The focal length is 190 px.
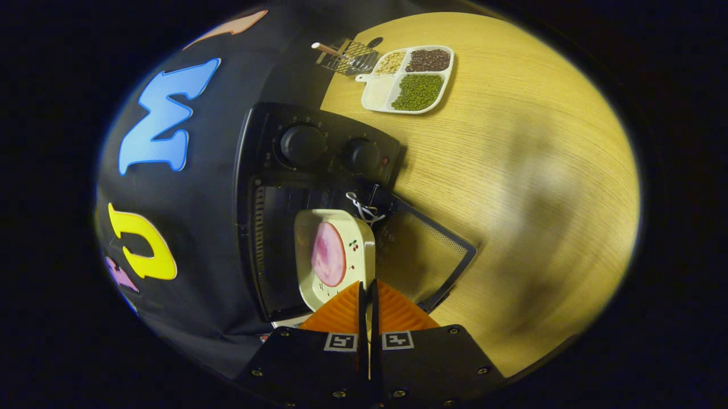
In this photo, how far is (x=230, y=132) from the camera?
29.3 centimetres

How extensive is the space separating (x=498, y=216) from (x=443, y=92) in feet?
0.559

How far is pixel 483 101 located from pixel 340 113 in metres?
0.286

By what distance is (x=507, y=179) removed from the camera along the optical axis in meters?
0.137

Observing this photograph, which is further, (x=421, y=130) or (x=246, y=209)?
(x=421, y=130)

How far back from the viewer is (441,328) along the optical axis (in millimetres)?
64

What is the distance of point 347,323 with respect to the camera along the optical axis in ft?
0.269

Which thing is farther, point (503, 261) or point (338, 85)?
point (338, 85)

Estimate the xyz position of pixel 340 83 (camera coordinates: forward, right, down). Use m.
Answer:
(0.334, -0.058, -0.338)

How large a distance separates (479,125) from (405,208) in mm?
135

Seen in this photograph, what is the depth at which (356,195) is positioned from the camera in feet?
0.684

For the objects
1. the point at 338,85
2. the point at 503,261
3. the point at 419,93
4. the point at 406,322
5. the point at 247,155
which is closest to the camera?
the point at 406,322

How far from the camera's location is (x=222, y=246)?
0.401 m

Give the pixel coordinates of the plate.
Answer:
(332, 256)

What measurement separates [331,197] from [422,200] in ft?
0.364

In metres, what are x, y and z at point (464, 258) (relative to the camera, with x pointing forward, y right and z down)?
(0.140, 0.089, 0.050)

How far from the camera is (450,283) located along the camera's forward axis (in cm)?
14.9

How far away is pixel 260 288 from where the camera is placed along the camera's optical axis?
0.185 m
